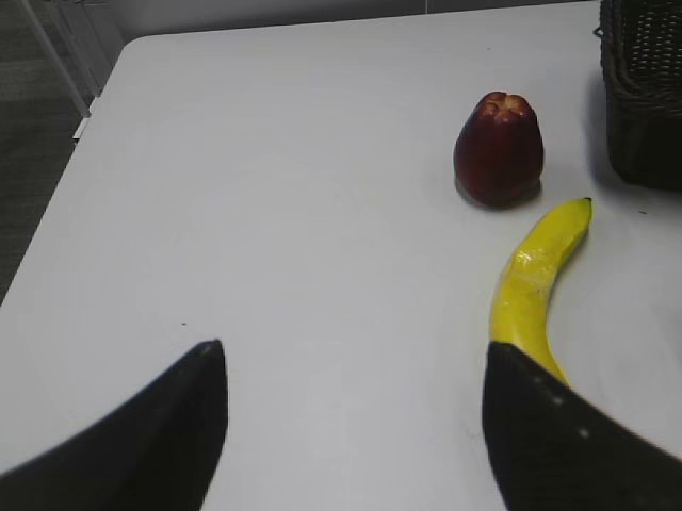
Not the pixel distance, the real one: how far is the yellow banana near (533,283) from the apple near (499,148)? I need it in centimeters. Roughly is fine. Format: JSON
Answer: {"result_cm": 11}
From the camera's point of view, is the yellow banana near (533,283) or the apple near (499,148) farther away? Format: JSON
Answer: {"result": "apple"}
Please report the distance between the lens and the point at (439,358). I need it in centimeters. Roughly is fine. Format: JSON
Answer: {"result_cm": 35}
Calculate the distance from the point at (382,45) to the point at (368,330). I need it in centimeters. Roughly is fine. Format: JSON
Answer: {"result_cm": 38}
